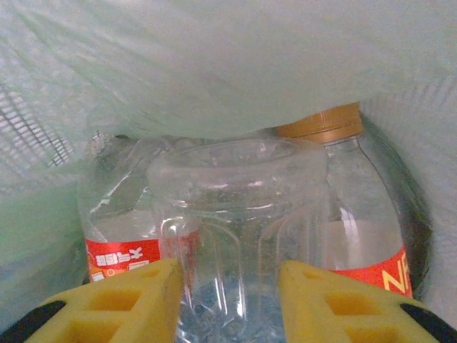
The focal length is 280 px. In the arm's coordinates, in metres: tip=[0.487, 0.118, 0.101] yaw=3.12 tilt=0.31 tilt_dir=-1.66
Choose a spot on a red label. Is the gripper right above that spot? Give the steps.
Red label: pixel (389, 274)
Where the gripper would land: (229, 245)
Gap right in the picture ≈ 0.068 m
Gap up in the picture ≈ -0.014 m
Picture right, in the arm's axes = (cos(yaw), sin(yaw)) = (cos(3.12), sin(3.12)) = (-1.000, 0.022)
Picture up, in the arm's axes = (-sin(yaw), cos(yaw)) = (-0.022, -1.000)
Move = gap right × picture right + gap up × picture up = 0.068 × (-1.000, 0.022) + (-0.014) × (-0.022, -1.000) = (-0.068, 0.015) m
Target = tip + move = (0.487, 0.118) + (-0.068, 0.015) = (0.419, 0.133) m
Length of the move = √((-0.068)² + 0.015²) = 0.070 m
Lined up (within 0.02 m)? 0.070 ≥ 0.02, so no
